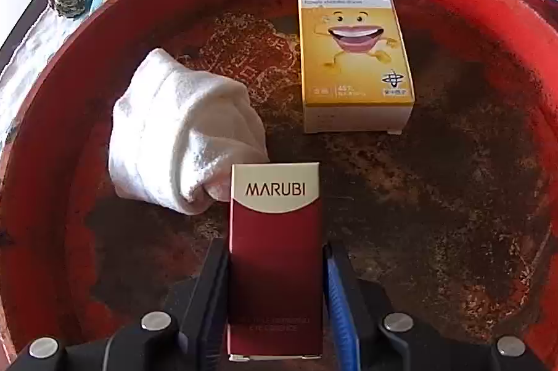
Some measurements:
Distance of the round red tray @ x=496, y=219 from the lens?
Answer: Approx. 16.6 cm.
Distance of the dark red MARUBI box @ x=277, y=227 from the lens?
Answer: Approx. 11.4 cm.
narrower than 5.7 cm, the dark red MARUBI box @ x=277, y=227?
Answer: Yes.
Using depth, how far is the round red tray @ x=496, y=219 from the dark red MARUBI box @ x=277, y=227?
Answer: Approx. 12.3 cm.
